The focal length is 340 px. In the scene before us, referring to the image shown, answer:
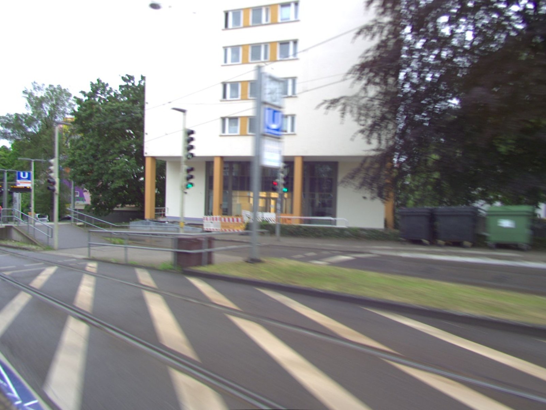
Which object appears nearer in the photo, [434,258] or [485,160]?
[434,258]

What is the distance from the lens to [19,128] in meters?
41.6

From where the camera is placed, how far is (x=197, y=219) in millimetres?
30771

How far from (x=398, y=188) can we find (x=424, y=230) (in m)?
4.08

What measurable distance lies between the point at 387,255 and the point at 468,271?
3.47 metres

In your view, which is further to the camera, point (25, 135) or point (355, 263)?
point (25, 135)

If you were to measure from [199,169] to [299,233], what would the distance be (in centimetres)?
1605

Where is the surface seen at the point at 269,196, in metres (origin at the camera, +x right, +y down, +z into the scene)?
(-0.26, -0.69, 28.85)

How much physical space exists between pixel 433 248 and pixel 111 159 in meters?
33.6

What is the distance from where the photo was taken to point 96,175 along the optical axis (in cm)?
3546

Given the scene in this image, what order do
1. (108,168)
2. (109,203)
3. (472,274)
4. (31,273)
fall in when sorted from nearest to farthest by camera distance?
(472,274), (31,273), (108,168), (109,203)

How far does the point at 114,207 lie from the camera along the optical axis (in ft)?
131

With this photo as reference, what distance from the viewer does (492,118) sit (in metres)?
12.7

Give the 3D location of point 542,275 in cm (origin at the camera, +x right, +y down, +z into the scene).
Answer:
(674, 172, 851)

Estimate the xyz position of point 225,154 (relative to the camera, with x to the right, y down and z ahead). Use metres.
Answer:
(-3.67, -3.82, 26.50)

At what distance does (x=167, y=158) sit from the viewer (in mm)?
28076

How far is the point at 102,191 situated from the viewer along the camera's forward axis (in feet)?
126

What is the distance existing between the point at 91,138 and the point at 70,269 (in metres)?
31.6

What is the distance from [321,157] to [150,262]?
16.1 meters

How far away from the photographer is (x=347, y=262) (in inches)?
404

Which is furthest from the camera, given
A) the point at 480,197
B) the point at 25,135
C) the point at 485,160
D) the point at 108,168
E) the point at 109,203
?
the point at 25,135

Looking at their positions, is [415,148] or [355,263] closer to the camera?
[355,263]

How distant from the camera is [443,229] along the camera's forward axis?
12.1 meters
